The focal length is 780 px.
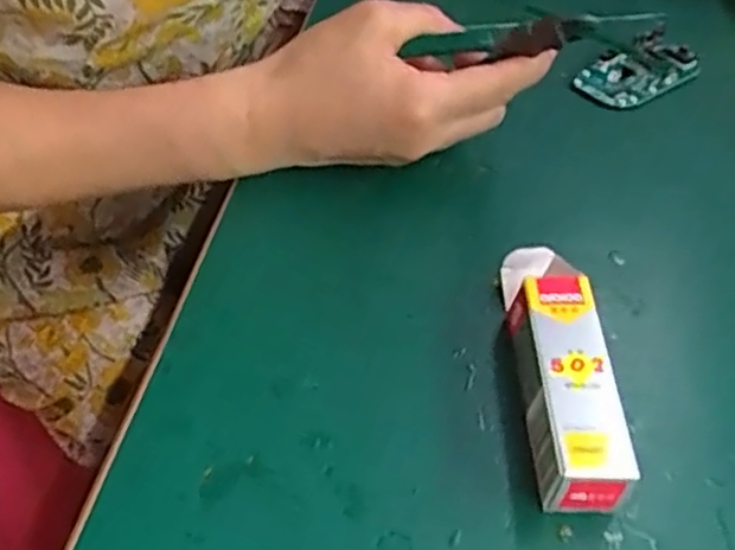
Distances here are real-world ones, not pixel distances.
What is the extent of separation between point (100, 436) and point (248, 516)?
33.4 cm

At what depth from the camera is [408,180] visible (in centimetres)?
41.3

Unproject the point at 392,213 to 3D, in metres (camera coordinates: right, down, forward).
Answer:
(0.013, -0.032, 0.406)

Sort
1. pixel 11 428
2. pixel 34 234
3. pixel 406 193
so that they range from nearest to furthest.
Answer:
pixel 406 193, pixel 34 234, pixel 11 428

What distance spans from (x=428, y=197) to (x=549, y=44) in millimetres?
96

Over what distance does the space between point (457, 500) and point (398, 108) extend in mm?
178

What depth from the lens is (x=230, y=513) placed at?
27.5 cm

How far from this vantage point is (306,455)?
29.5cm

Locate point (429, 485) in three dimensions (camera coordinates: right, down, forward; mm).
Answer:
(23, 77, 286)

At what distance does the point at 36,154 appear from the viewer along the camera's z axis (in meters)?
0.377

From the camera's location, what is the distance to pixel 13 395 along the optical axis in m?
0.593

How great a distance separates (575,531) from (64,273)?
422mm

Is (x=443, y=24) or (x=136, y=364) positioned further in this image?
(x=136, y=364)

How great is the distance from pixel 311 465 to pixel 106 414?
322mm

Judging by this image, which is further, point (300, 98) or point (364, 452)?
point (300, 98)

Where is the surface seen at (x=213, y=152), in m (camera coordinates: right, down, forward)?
(-0.075, -0.060, 0.381)

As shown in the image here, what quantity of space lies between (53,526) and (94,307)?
32.7 cm

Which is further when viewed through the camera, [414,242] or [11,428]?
[11,428]

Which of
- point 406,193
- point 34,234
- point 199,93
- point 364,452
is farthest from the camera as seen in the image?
point 34,234

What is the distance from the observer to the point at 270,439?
0.296 metres

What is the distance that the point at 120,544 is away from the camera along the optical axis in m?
0.263

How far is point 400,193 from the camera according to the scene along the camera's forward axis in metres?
0.411

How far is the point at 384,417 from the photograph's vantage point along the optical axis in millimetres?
311
